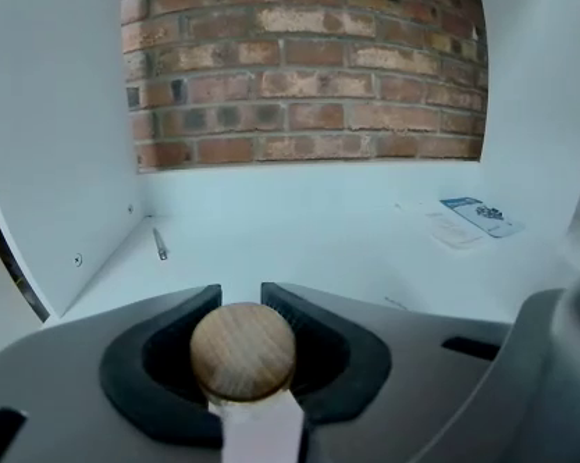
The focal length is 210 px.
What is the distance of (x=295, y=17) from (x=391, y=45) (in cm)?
19.9

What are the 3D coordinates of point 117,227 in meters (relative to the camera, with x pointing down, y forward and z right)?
(0.005, 0.229, -0.234)

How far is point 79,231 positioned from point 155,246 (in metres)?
0.10

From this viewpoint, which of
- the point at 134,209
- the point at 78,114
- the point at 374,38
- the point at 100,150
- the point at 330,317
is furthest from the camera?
the point at 374,38

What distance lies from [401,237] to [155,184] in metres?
0.40

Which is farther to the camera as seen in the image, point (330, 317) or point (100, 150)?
point (100, 150)

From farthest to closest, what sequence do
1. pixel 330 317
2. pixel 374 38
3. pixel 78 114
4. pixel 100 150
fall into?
pixel 374 38 → pixel 100 150 → pixel 78 114 → pixel 330 317

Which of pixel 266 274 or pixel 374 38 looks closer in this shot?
pixel 266 274

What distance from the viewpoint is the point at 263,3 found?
229mm

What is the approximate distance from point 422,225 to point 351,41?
1.138 ft

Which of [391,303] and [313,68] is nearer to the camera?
[391,303]

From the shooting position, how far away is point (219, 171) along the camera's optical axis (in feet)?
1.00

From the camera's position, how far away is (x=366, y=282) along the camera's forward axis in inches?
9.34

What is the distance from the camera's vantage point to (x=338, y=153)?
0.41 meters

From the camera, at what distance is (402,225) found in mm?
342

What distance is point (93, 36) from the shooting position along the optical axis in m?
0.11

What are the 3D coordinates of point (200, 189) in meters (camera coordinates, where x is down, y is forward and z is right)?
(-0.065, 0.312, -0.142)

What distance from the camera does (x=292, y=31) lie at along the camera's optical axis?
268 mm

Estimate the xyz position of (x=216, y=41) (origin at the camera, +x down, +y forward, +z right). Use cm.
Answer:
(-32.2, 24.9, -10.9)

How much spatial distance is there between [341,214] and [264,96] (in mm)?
247

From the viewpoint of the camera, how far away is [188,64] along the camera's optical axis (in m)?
0.26

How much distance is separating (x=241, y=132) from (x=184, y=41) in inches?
7.93

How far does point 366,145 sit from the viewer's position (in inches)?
16.07
